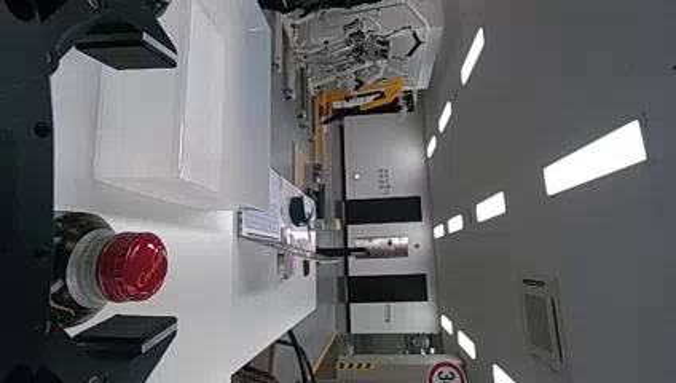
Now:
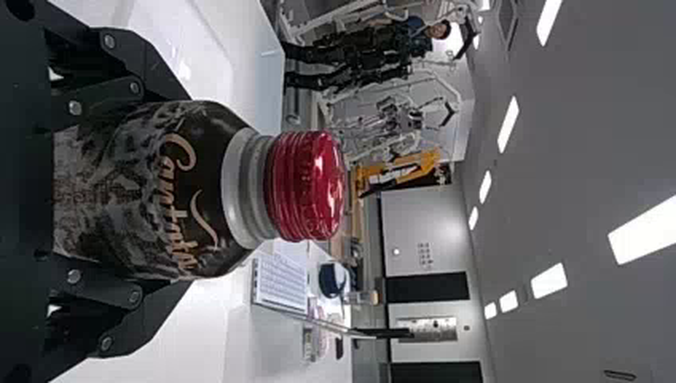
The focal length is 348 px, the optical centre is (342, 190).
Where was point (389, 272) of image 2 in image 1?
[349, 195]
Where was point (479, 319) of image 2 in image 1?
[428, 239]
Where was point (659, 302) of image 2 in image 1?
[571, 226]
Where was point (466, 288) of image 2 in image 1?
[419, 211]
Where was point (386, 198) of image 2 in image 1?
[349, 125]
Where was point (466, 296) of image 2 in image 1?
[419, 218]
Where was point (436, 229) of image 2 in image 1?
[395, 155]
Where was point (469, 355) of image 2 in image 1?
[417, 268]
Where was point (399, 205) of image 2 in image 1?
[361, 131]
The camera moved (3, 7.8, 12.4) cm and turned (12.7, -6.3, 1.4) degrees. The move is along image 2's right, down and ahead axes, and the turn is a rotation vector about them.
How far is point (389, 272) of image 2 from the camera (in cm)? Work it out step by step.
Match in image 1: (349, 195)
Lens distortion: small
Corrected for the turn = (349, 195) rotated by (-12.7, 6.3, -1.4) degrees = (390, 273)
Disparity in x = 390 - 389 = 1 px, too small to triangulate
Depth by eye ≈ 758.5 cm
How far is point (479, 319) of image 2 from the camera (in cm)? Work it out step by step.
Match in image 1: (428, 239)
Lens distortion: small
Corrected for the turn = (428, 239) rotated by (-12.7, 6.3, -1.4) degrees = (479, 322)
Disparity in y = 322 - 319 = 3 px, too small to triangulate
Depth by eye ≈ 721.8 cm
